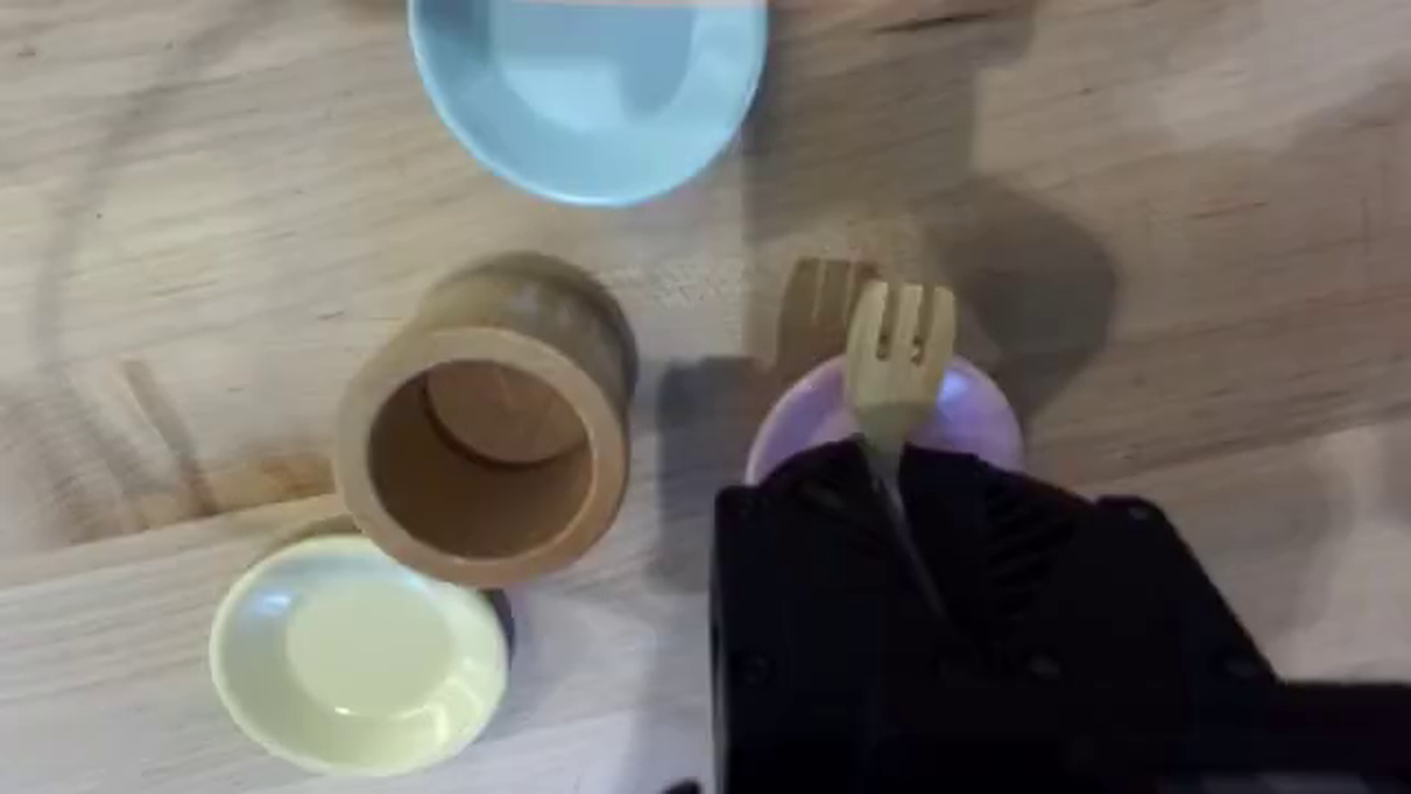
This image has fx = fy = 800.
Prompt: How far should the jaws open to grab the tan-brown cup at (481, 411), in inches?
Response: 2.2

Prompt: If you stretched a string from the fork at (905, 316) straight to the light blue plate at (589, 91), how long would it be, in inches?
Response: 3.6

Prompt: Checking: how far is the tan-brown cup at (481, 411) from my camera right now, in inches?
Response: 8.1

